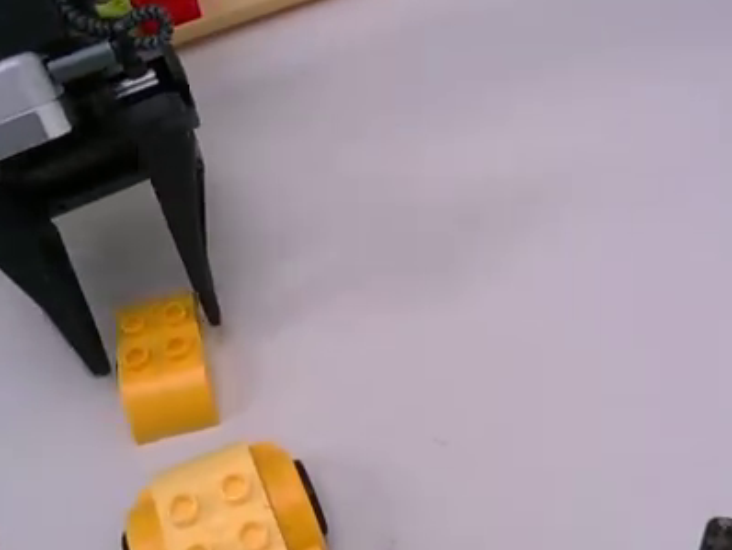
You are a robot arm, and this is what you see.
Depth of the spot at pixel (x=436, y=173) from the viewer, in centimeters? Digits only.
35.4
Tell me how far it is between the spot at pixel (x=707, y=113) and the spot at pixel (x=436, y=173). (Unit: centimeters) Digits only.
14.4
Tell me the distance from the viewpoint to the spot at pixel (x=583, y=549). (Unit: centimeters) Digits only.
23.5
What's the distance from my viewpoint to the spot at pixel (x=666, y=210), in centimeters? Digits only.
33.1
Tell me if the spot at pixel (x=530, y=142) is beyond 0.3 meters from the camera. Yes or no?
yes
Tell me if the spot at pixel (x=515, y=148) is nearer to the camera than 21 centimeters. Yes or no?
no
